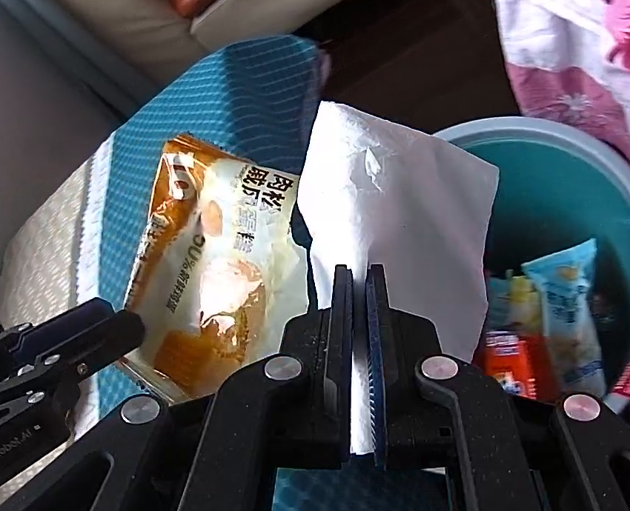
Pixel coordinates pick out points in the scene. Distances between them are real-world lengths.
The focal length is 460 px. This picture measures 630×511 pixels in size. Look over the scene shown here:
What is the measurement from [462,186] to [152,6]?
111.1cm

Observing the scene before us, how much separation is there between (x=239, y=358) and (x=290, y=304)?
0.106 feet

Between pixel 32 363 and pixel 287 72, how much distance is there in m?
0.431

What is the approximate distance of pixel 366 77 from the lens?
111.2 centimetres

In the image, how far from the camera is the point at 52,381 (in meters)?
0.145

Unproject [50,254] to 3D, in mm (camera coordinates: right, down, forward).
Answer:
(-332, 14, 508)

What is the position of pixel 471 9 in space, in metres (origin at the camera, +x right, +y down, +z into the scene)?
(0.397, -0.618, 0.990)

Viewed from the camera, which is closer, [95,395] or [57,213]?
[95,395]

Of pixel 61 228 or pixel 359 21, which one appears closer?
pixel 61 228

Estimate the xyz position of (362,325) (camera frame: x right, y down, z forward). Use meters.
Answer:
(0.012, 0.018, 0.113)

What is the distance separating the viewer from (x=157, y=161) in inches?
17.05

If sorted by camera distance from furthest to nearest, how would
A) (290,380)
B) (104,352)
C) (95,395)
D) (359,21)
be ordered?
(359,21) > (95,395) > (104,352) > (290,380)

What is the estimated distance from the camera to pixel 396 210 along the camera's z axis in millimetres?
130

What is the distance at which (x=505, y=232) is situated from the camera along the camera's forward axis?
14.32 inches

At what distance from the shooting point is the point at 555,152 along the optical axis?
269 millimetres

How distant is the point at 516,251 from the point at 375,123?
0.936ft

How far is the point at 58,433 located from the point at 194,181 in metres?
0.122

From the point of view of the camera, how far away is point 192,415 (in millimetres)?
81

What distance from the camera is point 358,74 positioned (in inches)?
44.38

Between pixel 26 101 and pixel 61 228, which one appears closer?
pixel 61 228

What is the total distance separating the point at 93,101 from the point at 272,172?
4.086 ft

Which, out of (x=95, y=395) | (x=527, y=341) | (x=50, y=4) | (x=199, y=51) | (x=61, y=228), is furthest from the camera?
(x=199, y=51)

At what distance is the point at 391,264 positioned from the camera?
129 mm
